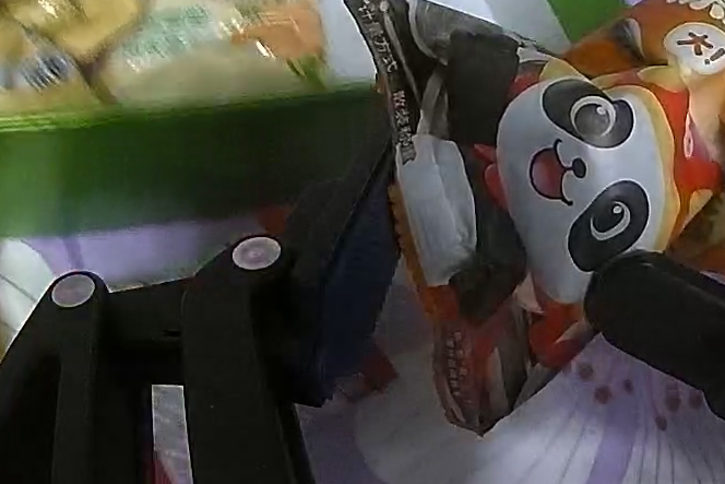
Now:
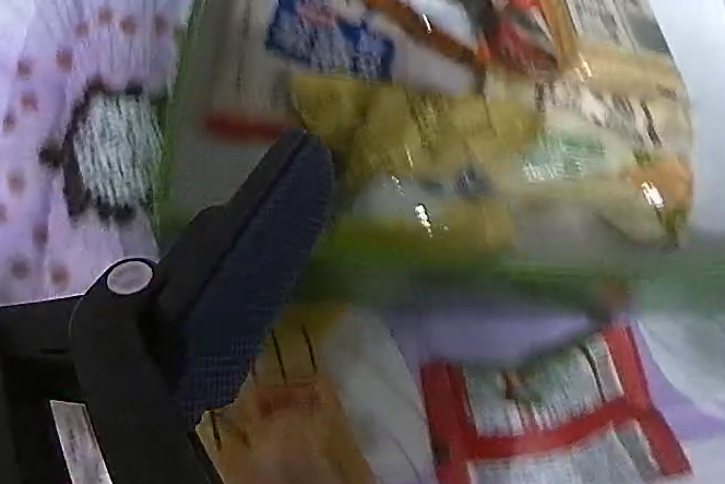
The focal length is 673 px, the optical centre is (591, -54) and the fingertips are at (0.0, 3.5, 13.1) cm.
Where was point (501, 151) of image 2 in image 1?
[97, 40]
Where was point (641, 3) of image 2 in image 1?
out of view
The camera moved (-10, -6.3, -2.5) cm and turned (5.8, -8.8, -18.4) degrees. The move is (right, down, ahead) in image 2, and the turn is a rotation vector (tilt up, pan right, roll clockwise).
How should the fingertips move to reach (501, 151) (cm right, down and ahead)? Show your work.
In image 1: (97, 40)
Lens distortion: too large to triangulate
Estimated depth ~ 21.2 cm
Right of the camera ~ -2.9 cm
Down from the camera ~ 6.7 cm
From the fingertips = (right, down, depth) - fingertips = (-2.9, 6.7, 21.2) - (0.0, 3.5, 13.1) = (-2.9, 3.2, 8.1) cm
Between the fingers? no
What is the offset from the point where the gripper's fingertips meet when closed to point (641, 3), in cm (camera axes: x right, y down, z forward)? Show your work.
In image 1: out of view, so can't triangulate
Estimated depth ~ 29.8 cm
Right of the camera = (x - centre x) * depth / focal length = (641 - 591) * 29.8 / 673 = 2.2 cm
Down from the camera = (y - centre y) * depth / focal length = (3 - (-54)) * 29.8 / 673 = 2.5 cm
From the fingertips = (right, down, depth) - fingertips = (2.2, 2.5, 29.8) - (0.0, 3.5, 13.1) = (2.2, -1.0, 16.7) cm
Between the fingers? no
